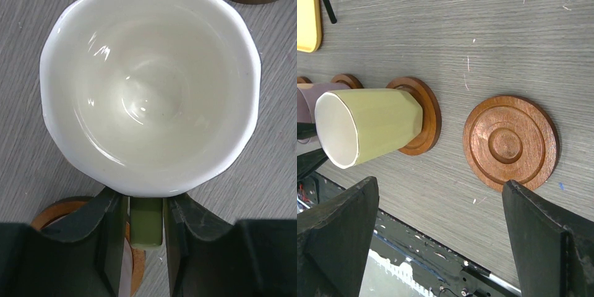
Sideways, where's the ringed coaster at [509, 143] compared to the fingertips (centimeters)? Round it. right: 7
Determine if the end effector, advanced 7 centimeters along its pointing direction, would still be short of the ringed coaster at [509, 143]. yes
